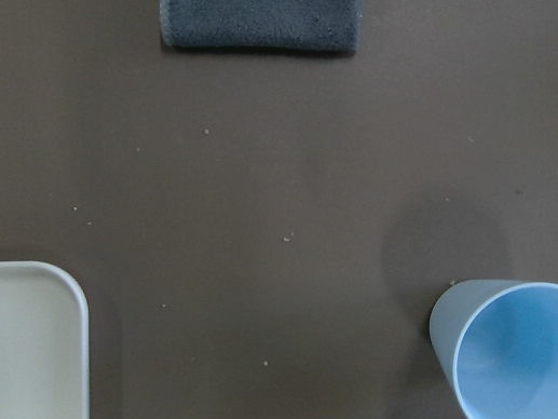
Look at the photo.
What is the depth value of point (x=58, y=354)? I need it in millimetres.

316

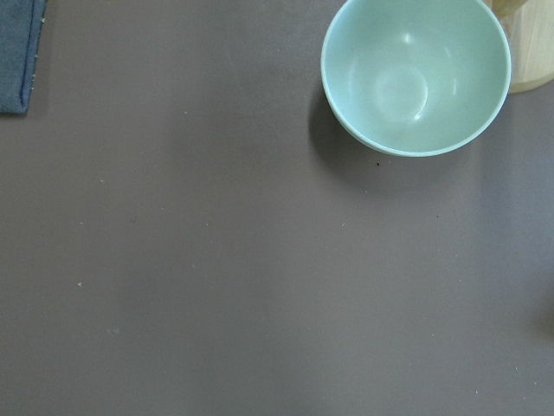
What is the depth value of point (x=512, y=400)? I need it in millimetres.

321

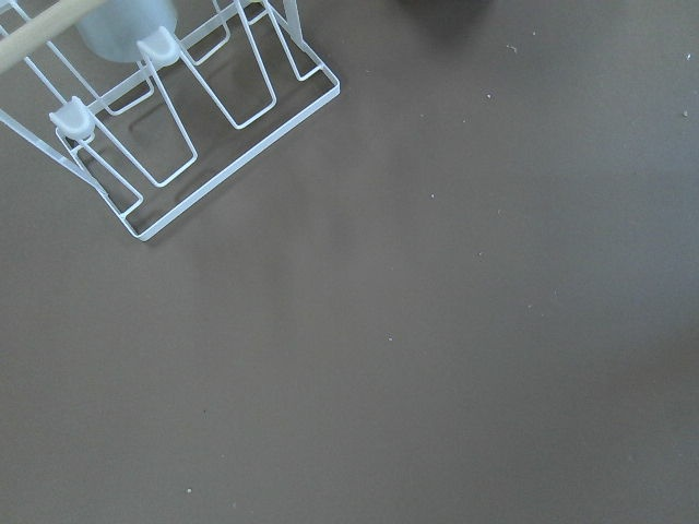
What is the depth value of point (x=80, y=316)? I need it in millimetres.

433

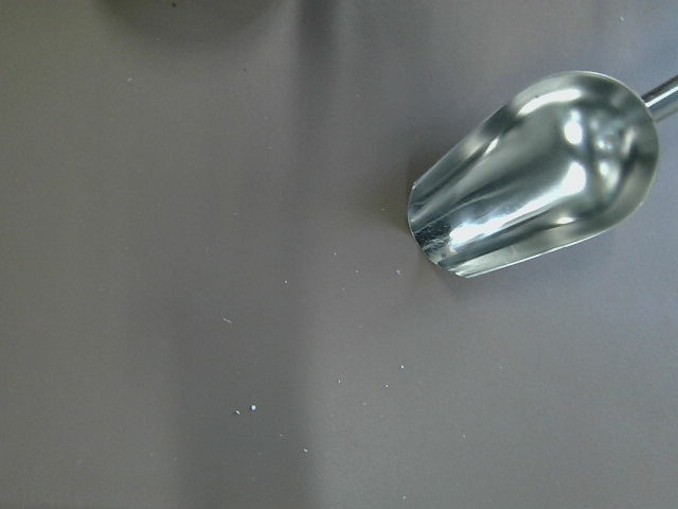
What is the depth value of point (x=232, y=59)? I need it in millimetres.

328

